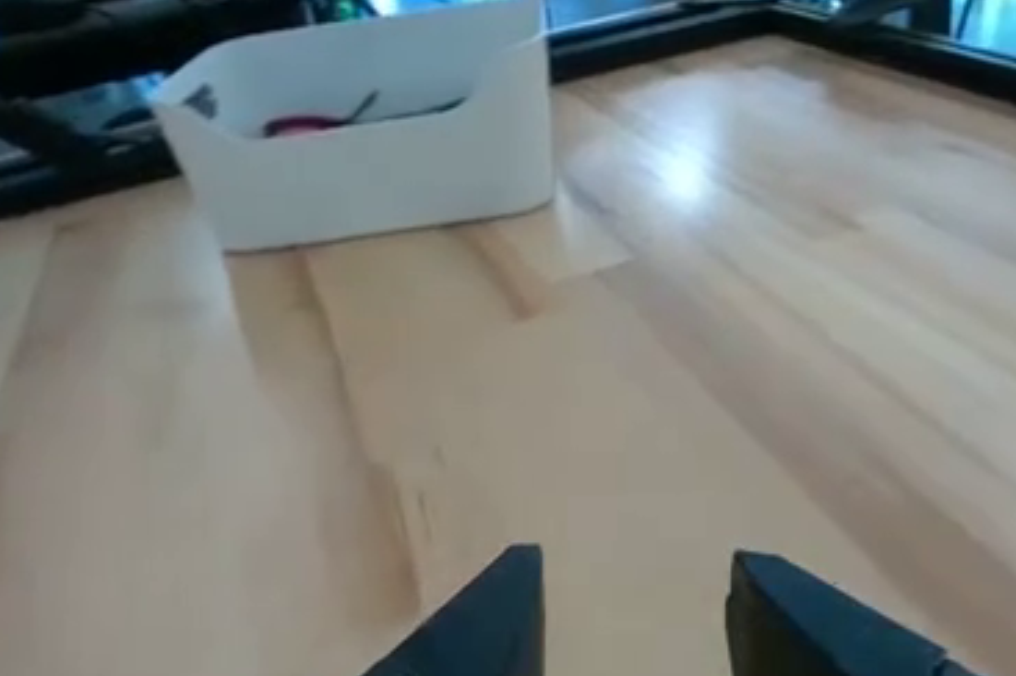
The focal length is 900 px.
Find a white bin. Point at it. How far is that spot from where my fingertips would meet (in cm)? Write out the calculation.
Where the fingertips would meet: at (648, 578), depth ≈ 10.9 cm
White bin: at (447, 167), depth ≈ 43.2 cm
Forward = object depth - fingertip depth = 43.2 - 10.9 = 32.3 cm
Right of the fingertips ≈ -6.6 cm
Down from the fingertips ≈ -14.3 cm
Straight-line distance = √(forward² + right² + down²) = √(32.3² + (-6.6)² + (-14.3)²) = 35.9 cm
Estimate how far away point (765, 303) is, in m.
0.35
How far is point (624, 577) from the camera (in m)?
0.24
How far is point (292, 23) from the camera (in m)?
0.63
